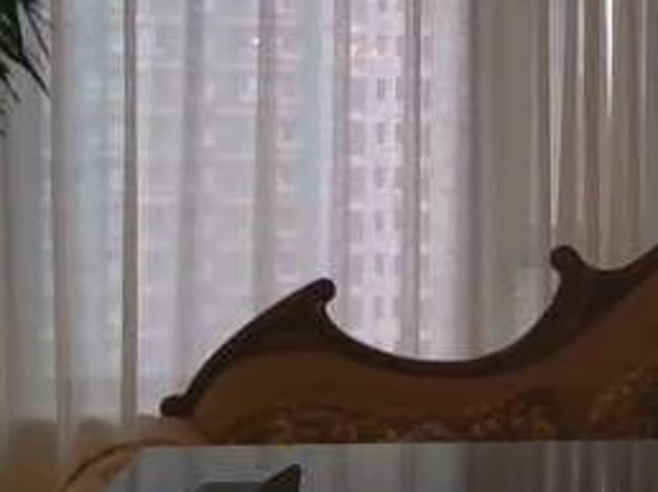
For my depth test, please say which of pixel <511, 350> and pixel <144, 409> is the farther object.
pixel <144, 409>
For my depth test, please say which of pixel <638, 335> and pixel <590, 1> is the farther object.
pixel <590, 1>
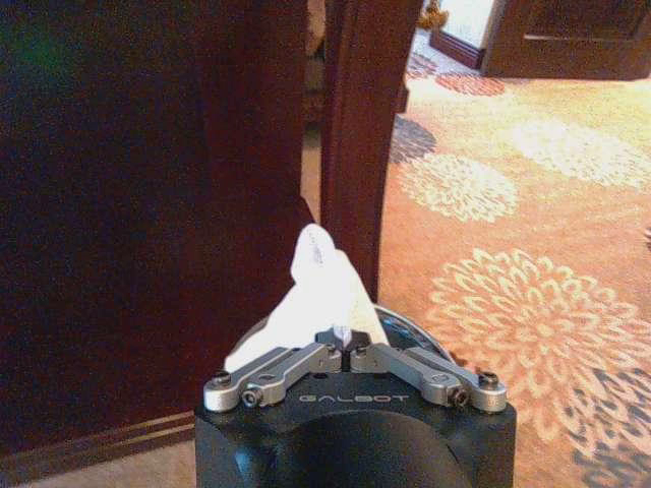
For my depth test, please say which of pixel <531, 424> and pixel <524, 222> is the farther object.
pixel <524, 222>
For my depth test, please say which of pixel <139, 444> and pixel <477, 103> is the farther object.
pixel <477, 103>
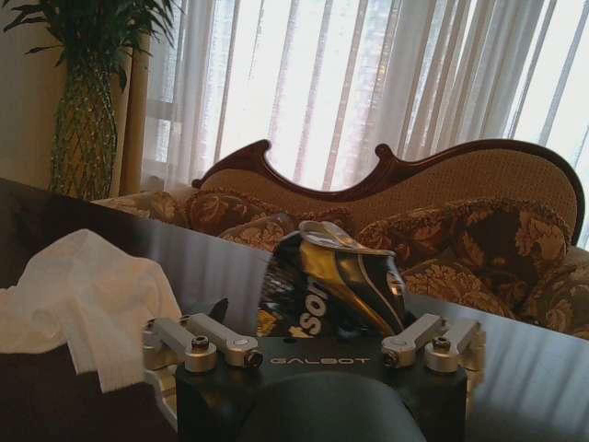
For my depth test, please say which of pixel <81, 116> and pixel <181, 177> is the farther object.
pixel <181, 177>
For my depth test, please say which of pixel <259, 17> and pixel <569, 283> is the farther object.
pixel <259, 17>
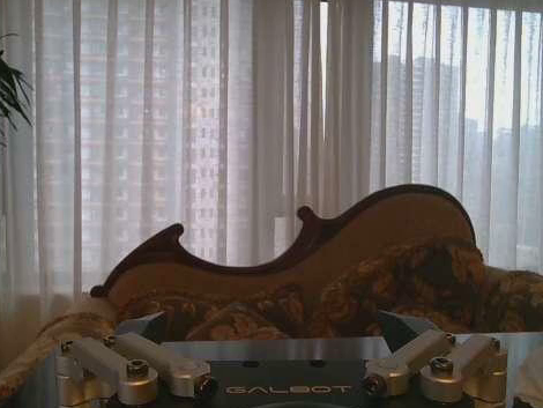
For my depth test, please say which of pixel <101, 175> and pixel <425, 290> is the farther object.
pixel <101, 175>
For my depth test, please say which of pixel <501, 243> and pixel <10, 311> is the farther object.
pixel <501, 243>
